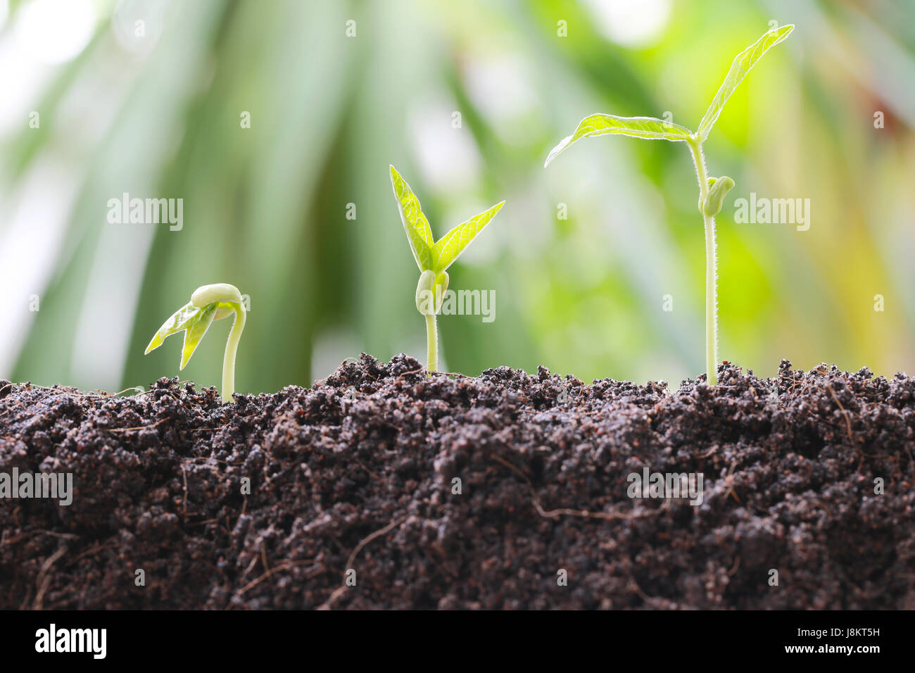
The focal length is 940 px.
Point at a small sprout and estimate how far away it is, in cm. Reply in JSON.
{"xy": [707, 185], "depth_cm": 19.0}
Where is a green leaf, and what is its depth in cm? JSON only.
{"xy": [622, 128], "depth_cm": 18.3}
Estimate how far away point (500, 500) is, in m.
0.16
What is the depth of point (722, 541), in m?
0.15
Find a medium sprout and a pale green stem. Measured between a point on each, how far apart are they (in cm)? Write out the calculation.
Medium sprout: pixel (433, 255), depth: about 19.7 cm
Pale green stem: pixel (708, 269), depth: about 19.3 cm
Gap across the image: about 5.7 cm
Depth gap = 19.7 - 19.3 = 0.4 cm
Distance = sqrt(gap across the image^2 + depth gap^2) = sqrt(5.7^2 + 0.4^2) = 5.7 cm
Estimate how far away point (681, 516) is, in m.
0.16
